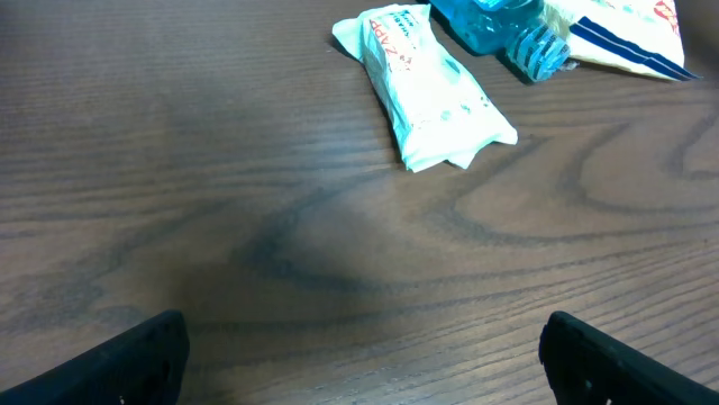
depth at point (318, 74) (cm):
24.6
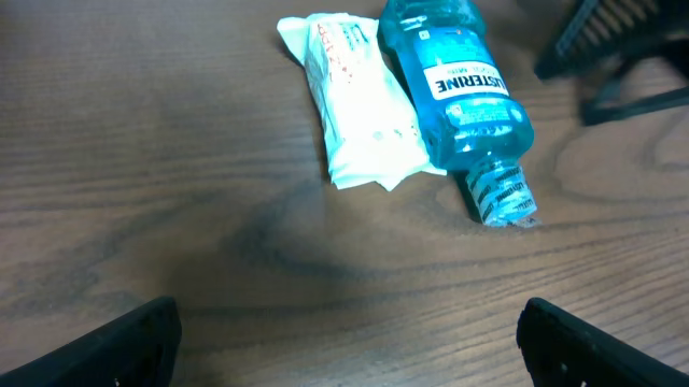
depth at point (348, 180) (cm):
21.2
